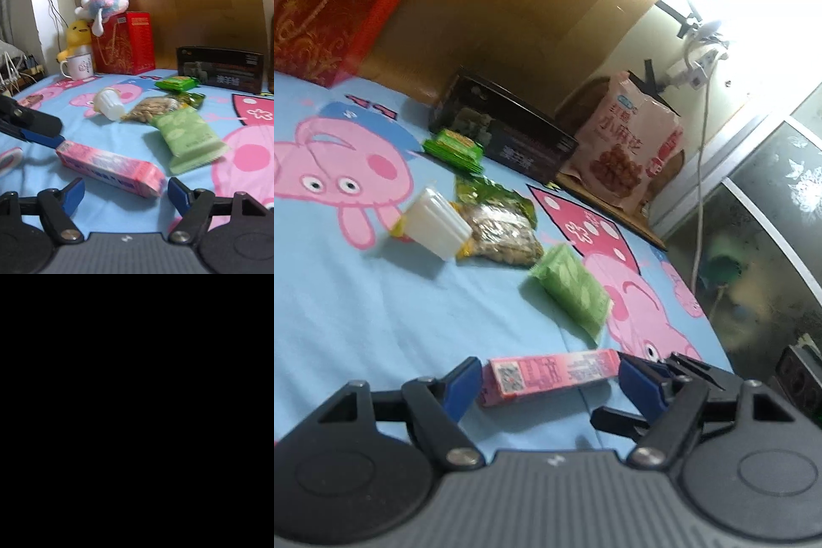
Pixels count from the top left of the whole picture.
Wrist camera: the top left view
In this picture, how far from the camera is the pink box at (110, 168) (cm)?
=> 14.7 centimetres.
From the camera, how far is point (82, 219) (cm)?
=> 14.0 centimetres.
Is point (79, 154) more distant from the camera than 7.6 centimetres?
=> Yes.
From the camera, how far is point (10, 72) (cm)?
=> 71.5 centimetres.
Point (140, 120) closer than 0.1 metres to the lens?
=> No.
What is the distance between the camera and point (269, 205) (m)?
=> 0.119 metres.
